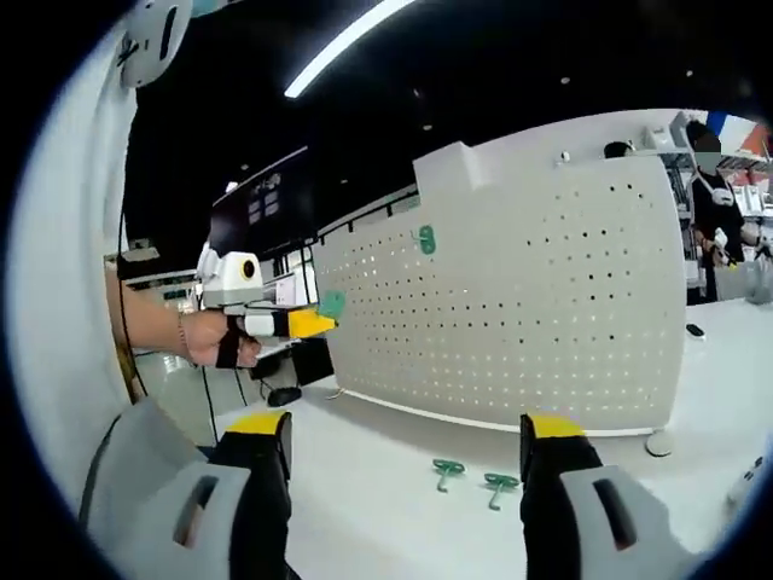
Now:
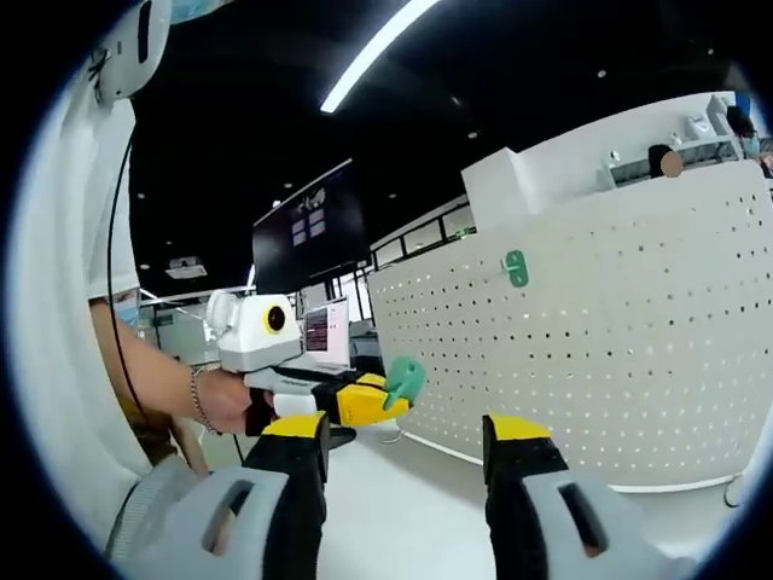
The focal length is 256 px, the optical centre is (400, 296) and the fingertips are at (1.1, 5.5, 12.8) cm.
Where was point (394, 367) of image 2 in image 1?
[325, 296]
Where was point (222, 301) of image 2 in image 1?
[210, 256]
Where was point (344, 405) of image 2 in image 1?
[293, 321]
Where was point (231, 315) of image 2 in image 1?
[216, 266]
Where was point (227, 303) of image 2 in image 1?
[213, 258]
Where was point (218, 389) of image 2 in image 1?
[201, 324]
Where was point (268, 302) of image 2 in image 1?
[243, 257]
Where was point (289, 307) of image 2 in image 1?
[254, 261]
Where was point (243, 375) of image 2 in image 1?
[223, 307]
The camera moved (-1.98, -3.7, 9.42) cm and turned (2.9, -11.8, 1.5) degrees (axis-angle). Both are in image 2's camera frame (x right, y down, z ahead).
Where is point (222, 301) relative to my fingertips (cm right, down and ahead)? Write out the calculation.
In image 1: (210, 256)
Lens distortion: too large to triangulate
Estimated depth ≈ 18.7 cm
Right of the camera ≈ -15.8 cm
Down from the camera ≈ 0.4 cm
From the fingertips = (right, down, depth) - fingertips = (-15.8, 0.4, 18.7) - (1.1, 5.5, 12.8) = (-16.9, -5.1, 5.9) cm
Between the fingers? no
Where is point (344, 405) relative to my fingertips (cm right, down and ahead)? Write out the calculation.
In image 1: (293, 321)
Lens distortion: too large to triangulate
Estimated depth ≈ 16.0 cm
Right of the camera ≈ -3.8 cm
Down from the camera ≈ 7.4 cm
From the fingertips = (right, down, depth) - fingertips = (-3.8, 7.4, 16.0) - (1.1, 5.5, 12.8) = (-4.9, 1.9, 3.2) cm
Between the fingers? no
